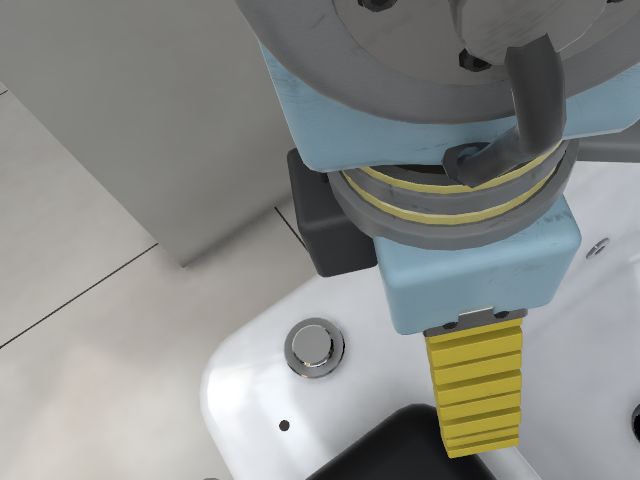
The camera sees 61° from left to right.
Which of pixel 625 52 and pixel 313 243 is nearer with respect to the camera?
pixel 625 52

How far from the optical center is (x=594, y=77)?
8.0 centimetres

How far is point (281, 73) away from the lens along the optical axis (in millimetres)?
93

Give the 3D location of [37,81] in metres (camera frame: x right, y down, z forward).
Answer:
(-0.289, -0.162, 0.556)

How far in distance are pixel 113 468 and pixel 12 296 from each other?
38.0 cm

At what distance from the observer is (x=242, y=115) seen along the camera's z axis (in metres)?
0.75

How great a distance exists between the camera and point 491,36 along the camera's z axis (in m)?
0.06

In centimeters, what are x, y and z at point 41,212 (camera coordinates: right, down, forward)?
(-53.5, -5.3, 104.4)

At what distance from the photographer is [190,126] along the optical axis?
2.338 ft

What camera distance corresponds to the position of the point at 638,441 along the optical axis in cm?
56.4

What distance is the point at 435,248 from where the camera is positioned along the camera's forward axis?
141 mm

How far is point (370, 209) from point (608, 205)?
1.491 feet

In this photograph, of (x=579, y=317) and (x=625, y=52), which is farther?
(x=579, y=317)

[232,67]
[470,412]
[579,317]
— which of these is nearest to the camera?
[470,412]

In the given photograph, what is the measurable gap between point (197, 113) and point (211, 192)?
0.508 ft

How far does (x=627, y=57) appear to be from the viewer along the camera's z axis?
0.08m

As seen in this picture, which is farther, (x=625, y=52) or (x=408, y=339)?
(x=408, y=339)

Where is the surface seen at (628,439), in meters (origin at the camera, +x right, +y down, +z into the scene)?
(0.322, 0.209, 0.568)

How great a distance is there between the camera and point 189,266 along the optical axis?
92.7 centimetres

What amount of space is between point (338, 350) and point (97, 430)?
0.58m

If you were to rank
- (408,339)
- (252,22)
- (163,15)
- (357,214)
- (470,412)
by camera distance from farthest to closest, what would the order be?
(163,15)
(408,339)
(470,412)
(357,214)
(252,22)

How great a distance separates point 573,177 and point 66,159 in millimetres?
977

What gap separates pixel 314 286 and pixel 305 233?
0.946 ft
